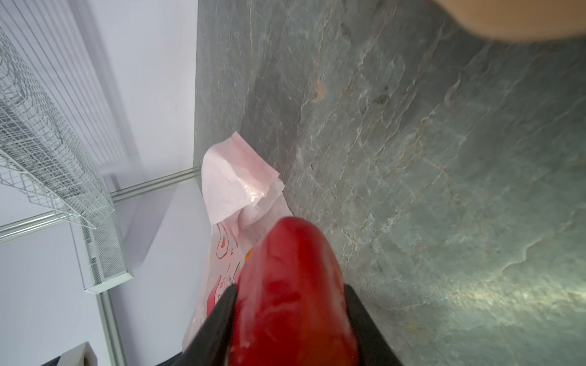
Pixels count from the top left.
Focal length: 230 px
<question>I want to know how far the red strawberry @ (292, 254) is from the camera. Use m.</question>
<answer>0.081 meters</answer>
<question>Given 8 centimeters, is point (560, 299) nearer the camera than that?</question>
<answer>no</answer>
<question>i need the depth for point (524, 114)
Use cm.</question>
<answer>10.9 centimeters</answer>
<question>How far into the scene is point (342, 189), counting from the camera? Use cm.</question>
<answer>22.8 centimeters</answer>
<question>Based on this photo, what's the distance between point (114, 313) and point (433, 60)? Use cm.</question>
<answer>99.9 centimeters</answer>
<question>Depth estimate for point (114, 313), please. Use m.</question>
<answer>0.743 meters</answer>
